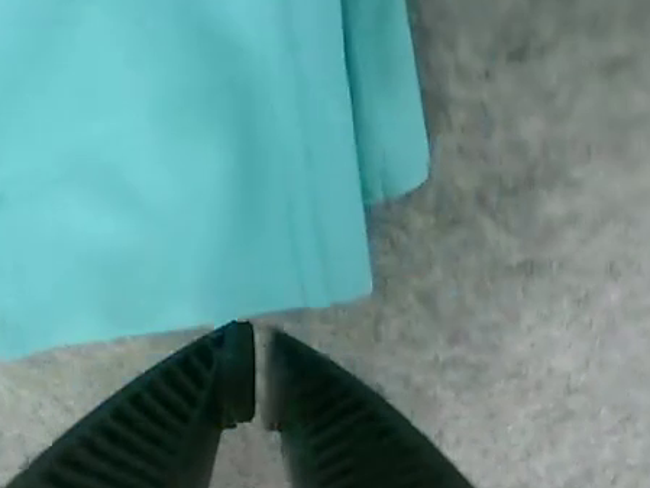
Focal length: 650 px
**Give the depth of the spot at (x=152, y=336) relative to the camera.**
The spot at (x=152, y=336) sits about 0.215 meters away.

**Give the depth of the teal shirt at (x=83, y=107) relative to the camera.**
The teal shirt at (x=83, y=107) sits about 0.163 meters away.

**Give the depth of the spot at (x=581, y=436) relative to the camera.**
The spot at (x=581, y=436) sits about 0.228 meters away.

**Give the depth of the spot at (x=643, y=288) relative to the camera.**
The spot at (x=643, y=288) sits about 0.198 meters away.

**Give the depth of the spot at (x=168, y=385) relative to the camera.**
The spot at (x=168, y=385) sits about 0.110 meters away.

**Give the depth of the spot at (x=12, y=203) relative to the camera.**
The spot at (x=12, y=203) sits about 0.178 meters away.

